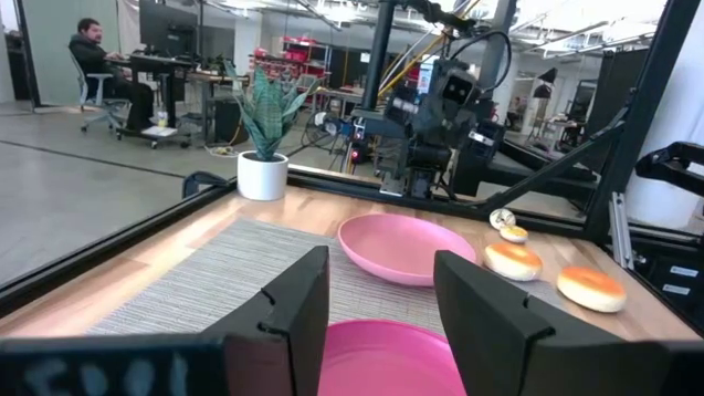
Operator: what's the real distance pixel x=190, y=101 to pixel x=176, y=227
Robot: Roughly 4309 mm.
Operator: Pixel x=33, y=101 — depth?
Robot: Roughly 4092 mm.
Operator: What is the distance between pixel x=659, y=198 and pixel x=231, y=34, measured point to point?
Robot: Roughly 4652 mm.
Operator: From where this photo was taken, how far away is pixel x=212, y=178?
Robot: Roughly 696 mm.
Operator: Pixel x=659, y=198 — depth?
Robot: Roughly 705 mm.
